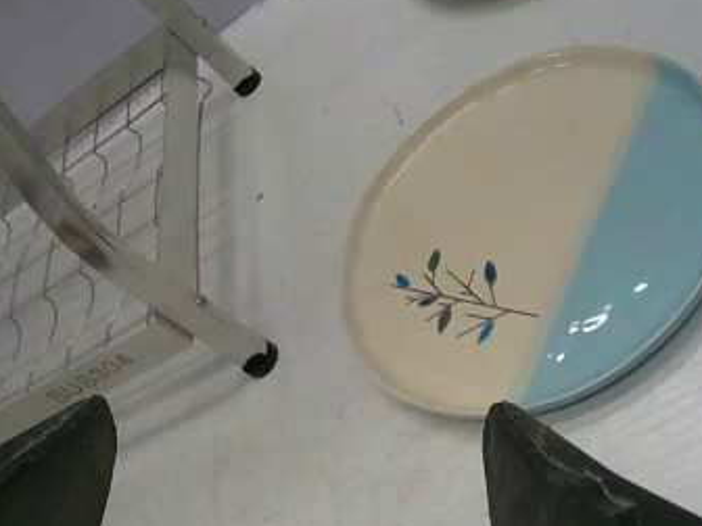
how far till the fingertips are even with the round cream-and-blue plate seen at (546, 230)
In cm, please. 20.3 centimeters
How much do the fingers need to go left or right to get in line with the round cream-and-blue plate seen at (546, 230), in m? right by 0.107 meters
